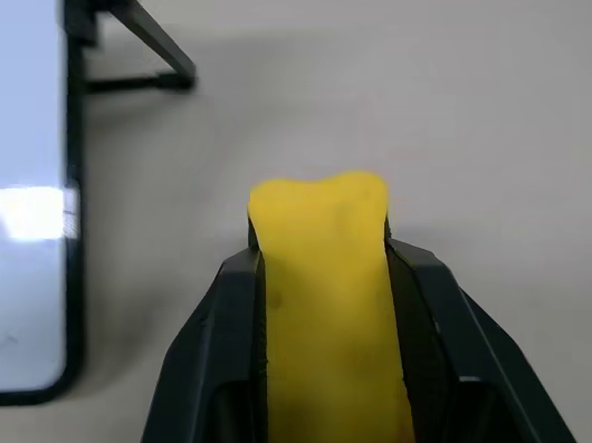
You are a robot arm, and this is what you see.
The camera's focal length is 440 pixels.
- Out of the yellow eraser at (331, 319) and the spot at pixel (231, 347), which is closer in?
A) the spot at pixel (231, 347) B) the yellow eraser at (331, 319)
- A
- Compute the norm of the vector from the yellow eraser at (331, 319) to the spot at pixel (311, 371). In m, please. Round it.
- 0.01m.
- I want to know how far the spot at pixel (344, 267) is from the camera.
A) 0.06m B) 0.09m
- B
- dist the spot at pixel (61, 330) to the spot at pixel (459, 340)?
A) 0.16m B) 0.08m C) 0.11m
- B
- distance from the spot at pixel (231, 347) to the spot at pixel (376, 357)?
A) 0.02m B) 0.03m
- B
